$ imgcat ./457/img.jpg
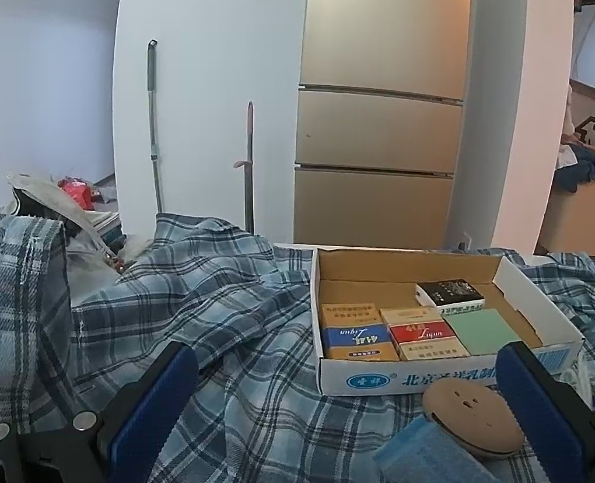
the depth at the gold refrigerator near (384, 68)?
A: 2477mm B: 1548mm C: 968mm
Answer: C
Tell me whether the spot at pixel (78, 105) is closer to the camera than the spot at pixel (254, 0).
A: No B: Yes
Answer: A
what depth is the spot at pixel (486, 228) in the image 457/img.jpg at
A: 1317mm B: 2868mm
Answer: A
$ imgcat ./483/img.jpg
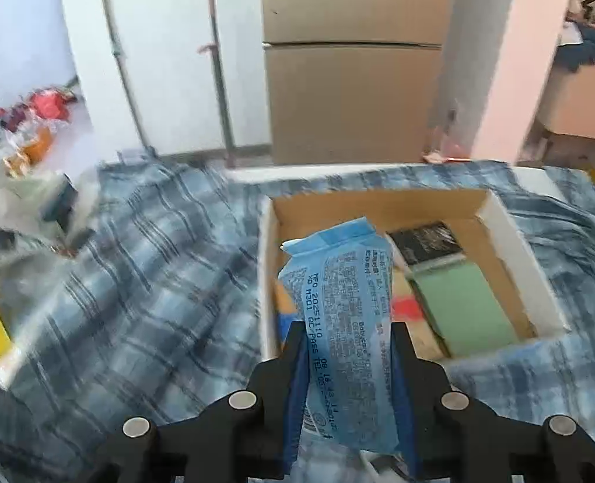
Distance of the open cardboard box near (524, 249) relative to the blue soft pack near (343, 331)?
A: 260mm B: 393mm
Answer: A
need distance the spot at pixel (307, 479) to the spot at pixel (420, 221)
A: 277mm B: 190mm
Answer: A
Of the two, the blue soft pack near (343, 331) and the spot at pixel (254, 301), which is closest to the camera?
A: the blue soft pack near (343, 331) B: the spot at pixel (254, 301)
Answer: A
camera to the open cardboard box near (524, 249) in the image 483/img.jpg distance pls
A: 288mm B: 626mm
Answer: A
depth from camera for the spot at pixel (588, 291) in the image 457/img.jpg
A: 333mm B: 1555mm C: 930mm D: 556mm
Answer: A
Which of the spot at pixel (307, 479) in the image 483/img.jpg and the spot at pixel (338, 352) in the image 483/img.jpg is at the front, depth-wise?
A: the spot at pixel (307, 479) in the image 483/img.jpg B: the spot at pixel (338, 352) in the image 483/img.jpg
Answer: B
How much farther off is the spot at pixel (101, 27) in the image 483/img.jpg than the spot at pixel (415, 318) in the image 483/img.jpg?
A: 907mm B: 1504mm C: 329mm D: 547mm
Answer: A
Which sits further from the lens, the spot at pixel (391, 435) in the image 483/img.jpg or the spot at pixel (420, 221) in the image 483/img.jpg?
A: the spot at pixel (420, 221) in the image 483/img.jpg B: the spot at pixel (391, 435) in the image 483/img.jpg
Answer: A
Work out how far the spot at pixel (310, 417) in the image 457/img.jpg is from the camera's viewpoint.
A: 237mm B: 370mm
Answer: A
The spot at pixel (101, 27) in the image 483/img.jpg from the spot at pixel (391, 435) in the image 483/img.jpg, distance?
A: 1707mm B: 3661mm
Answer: A
